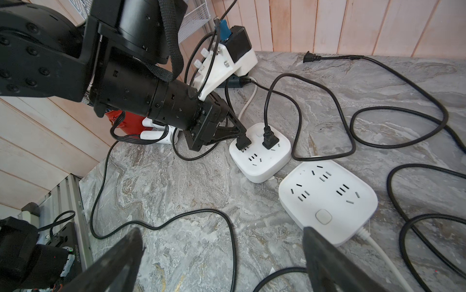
the black plug seen at (270, 140) observed depth ... 291 mm
the white square power strip seen at (327, 200) observed depth ... 218 mm
required lateral move for the white square power strip seen at (327, 200) ... right
the black plug seen at (270, 140) left/right from fingers ... right by 82 mm
